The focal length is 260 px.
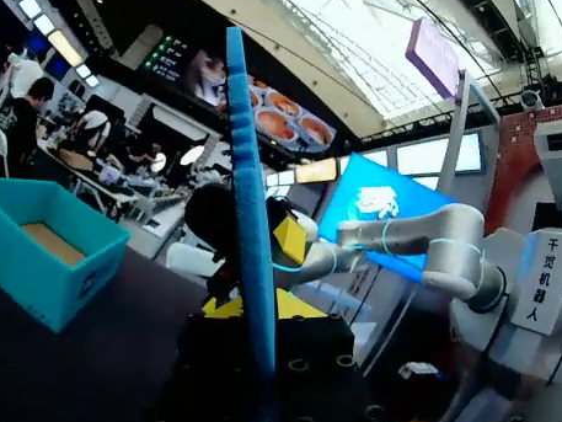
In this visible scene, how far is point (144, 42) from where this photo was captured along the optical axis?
5628 millimetres

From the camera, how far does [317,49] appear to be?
16.817 ft

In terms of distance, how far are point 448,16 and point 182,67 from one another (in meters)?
6.47

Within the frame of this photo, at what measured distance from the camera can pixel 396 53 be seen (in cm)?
410.2

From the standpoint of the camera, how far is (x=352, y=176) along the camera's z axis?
67.72 inches

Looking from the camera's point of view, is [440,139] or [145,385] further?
[440,139]

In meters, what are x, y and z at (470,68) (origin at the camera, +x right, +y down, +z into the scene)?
(3.135, -2.221, 2.915)

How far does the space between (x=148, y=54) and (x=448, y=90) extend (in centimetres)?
729.0

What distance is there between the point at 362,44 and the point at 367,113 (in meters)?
1.82

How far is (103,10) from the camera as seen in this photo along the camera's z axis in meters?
4.45

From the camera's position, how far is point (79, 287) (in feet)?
1.10

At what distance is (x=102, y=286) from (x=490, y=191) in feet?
10.23

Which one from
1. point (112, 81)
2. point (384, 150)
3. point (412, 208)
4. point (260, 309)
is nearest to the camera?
point (260, 309)

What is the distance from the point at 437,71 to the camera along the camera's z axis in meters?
1.73

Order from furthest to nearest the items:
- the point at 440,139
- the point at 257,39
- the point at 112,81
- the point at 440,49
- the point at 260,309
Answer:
the point at 112,81 > the point at 257,39 > the point at 440,139 > the point at 440,49 > the point at 260,309

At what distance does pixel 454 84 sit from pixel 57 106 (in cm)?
757.6

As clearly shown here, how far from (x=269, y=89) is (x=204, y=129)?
218.0cm

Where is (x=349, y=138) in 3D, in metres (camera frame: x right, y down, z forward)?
(1.917, -1.976, 6.821)

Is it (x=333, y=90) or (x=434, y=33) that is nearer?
(x=434, y=33)

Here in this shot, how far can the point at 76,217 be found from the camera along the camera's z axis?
57.0 cm

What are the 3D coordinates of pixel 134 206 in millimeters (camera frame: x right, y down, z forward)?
(-1459, -27, 2314)

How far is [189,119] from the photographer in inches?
265.53

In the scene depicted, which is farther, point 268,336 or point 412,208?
point 412,208
